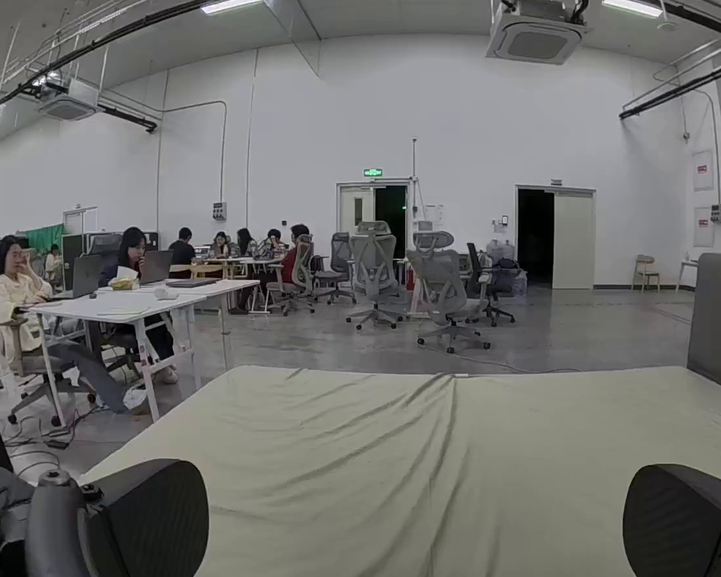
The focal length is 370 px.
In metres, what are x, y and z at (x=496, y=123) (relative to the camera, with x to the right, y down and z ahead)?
(2.374, -2.998, 5.929)

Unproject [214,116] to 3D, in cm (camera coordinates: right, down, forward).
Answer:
(-302.3, -338.1, 664.1)

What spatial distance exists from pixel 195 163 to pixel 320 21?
3607 mm

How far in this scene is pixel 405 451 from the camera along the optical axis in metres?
0.861

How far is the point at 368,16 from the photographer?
5.387 meters

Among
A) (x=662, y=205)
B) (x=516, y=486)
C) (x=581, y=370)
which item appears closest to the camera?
(x=516, y=486)

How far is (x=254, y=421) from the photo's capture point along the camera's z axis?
103.2 centimetres

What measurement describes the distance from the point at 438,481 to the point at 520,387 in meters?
0.589

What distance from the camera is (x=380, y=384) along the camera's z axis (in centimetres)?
127.2

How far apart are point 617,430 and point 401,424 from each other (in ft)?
2.032

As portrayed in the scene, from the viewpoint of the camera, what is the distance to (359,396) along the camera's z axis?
118.1cm

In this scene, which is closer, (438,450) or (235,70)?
(438,450)

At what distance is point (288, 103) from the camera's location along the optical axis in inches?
257.12

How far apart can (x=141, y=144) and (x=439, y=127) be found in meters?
6.186

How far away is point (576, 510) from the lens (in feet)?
1.863

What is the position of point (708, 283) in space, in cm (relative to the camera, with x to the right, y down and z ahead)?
(145.8, -1.3, 109.6)

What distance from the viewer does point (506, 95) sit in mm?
5781

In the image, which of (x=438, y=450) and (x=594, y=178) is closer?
(x=438, y=450)

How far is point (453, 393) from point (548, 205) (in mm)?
6072

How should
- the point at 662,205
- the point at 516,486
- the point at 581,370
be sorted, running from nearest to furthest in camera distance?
1. the point at 516,486
2. the point at 581,370
3. the point at 662,205

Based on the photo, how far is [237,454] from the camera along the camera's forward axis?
86.1cm

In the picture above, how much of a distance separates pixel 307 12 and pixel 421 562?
703.4cm
